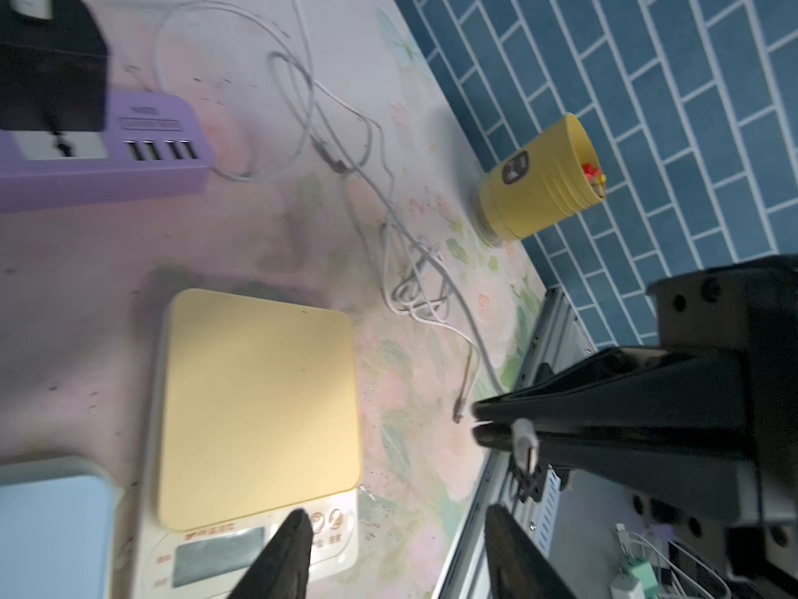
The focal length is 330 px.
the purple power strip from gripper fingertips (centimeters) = 23.5
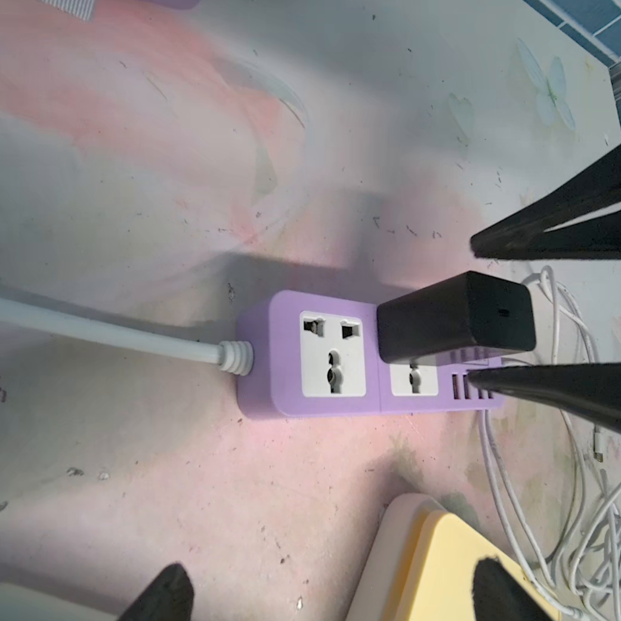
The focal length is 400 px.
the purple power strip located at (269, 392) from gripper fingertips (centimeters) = 6.9
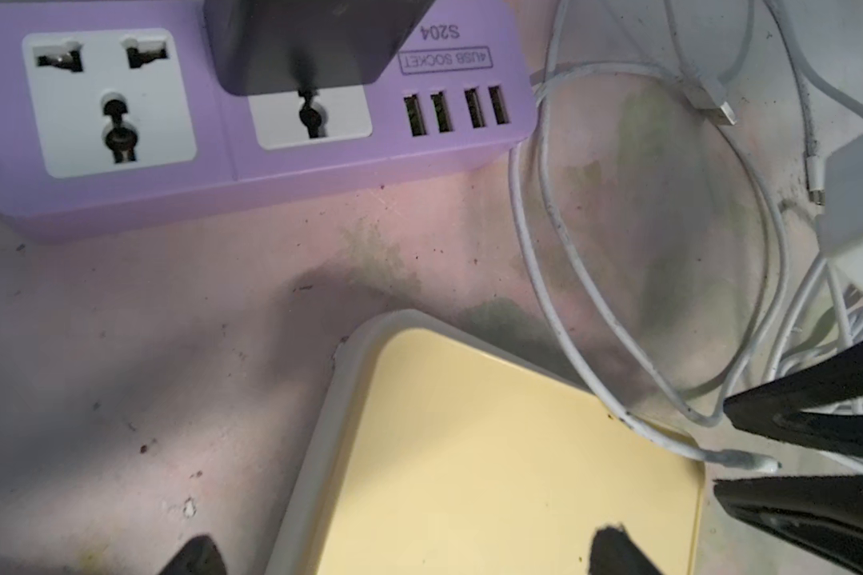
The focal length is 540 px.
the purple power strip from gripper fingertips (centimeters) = 13.0
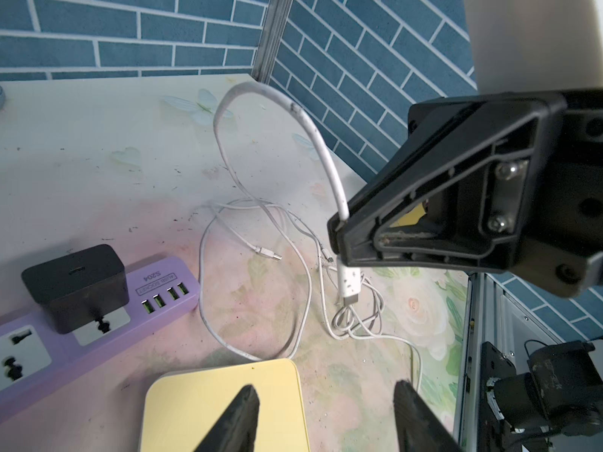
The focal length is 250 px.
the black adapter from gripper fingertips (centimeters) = 18.1
